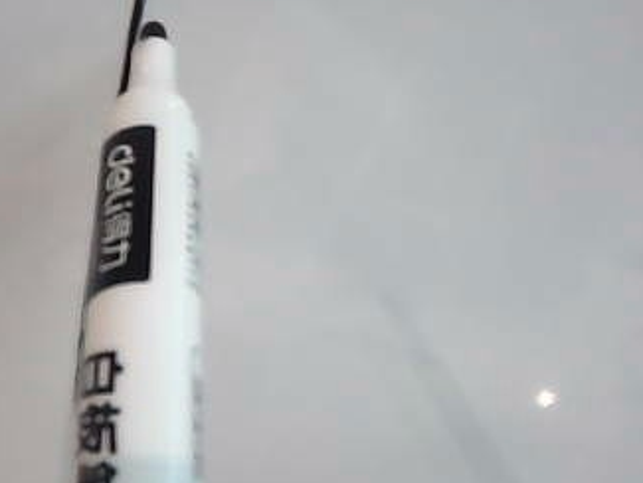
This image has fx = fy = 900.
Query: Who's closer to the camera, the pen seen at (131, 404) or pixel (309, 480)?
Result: Between the pen seen at (131, 404) and pixel (309, 480), the lens is nearest to the pen seen at (131, 404).
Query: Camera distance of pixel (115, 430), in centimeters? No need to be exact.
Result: The camera is separated from pixel (115, 430) by 10 centimeters.
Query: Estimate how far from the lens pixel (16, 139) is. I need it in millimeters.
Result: Pixel (16, 139) lies at roughly 195 millimeters from the camera.
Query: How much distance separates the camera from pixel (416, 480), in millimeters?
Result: Measured from the camera, pixel (416, 480) is 207 millimeters away.
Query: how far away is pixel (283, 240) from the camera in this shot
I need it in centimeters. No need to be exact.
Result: From the viewpoint of this photo, pixel (283, 240) is 19 centimeters away.
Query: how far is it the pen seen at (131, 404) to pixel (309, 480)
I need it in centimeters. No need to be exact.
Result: Pixel (309, 480) lies at a distance from the pen seen at (131, 404) of about 12 centimeters.
